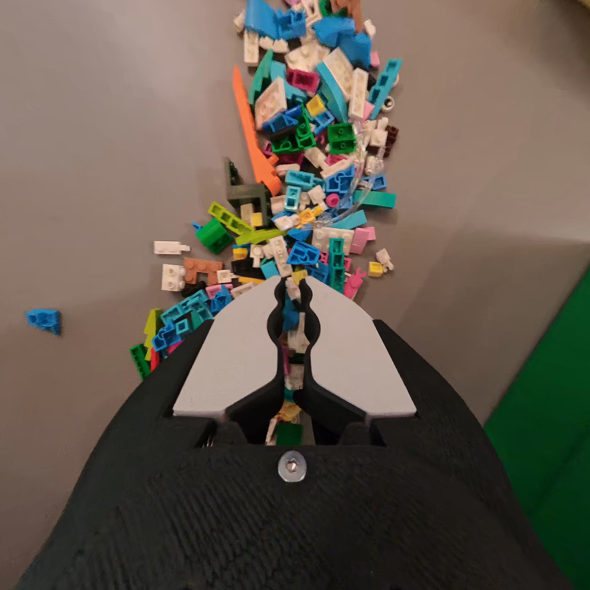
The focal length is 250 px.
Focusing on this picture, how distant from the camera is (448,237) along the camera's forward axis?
0.519 feet

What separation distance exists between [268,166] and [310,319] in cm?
9.5

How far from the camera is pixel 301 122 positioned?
0.14 metres

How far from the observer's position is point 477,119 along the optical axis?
15.2cm

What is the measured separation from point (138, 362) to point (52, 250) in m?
0.09

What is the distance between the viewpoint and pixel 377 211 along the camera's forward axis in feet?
0.52

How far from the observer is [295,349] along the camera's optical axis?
150 millimetres

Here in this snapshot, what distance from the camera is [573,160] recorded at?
154 mm

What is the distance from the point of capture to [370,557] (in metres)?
0.04

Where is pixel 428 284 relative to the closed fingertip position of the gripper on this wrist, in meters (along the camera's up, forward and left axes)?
(-0.001, 0.016, -0.087)

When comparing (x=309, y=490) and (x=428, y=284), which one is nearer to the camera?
(x=309, y=490)

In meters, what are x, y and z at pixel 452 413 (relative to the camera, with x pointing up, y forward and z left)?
(-0.031, 0.064, -0.041)

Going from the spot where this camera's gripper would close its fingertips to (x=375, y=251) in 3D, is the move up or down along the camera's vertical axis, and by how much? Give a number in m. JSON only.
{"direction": "up", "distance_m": 0.020}

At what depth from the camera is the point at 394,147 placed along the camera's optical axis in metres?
0.15

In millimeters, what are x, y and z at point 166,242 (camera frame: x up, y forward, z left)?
(33, 157, 82)

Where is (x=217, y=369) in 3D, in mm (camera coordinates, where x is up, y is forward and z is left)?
(-23, 75, 24)

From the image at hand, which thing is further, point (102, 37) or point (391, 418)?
point (102, 37)

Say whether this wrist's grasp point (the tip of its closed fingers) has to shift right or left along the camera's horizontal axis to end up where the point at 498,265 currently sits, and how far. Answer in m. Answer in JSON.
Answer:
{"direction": "right", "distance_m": 0.131}

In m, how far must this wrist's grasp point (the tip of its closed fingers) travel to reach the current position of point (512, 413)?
0.16

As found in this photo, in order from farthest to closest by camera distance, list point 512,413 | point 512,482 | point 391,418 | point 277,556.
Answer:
point 512,413
point 512,482
point 391,418
point 277,556

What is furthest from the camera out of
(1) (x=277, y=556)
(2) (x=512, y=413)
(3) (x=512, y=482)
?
(2) (x=512, y=413)

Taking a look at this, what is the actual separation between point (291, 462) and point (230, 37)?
0.22 meters

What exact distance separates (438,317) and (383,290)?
41 millimetres

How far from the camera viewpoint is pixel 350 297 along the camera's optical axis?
15.4 cm

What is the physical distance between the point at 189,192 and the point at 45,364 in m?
0.15

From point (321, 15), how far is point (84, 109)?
15.5 centimetres

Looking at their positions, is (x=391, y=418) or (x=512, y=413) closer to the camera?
(x=391, y=418)
